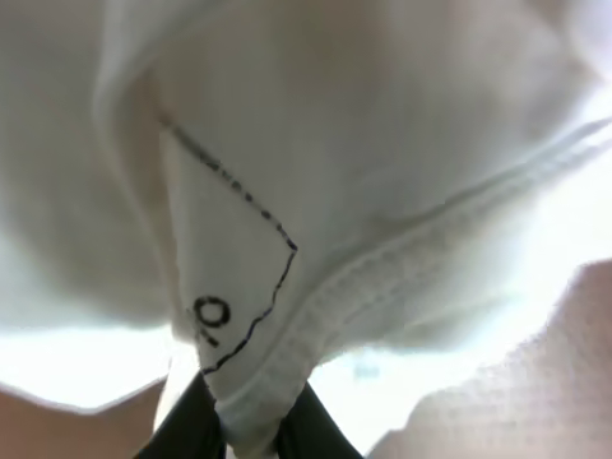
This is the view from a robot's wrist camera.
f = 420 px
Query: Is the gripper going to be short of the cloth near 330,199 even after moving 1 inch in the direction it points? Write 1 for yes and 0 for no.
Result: 1
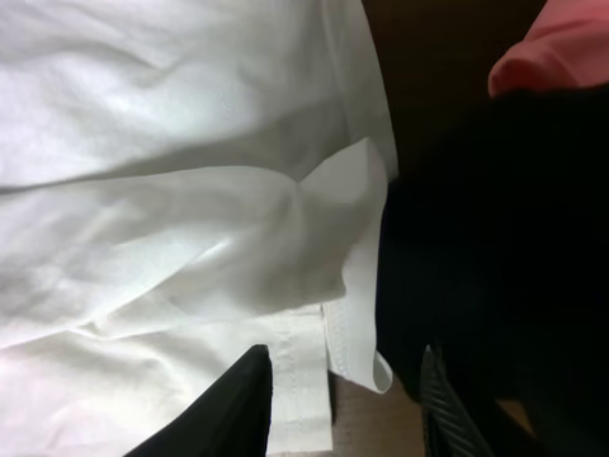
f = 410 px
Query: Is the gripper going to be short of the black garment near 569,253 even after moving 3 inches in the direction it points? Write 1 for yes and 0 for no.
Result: 0
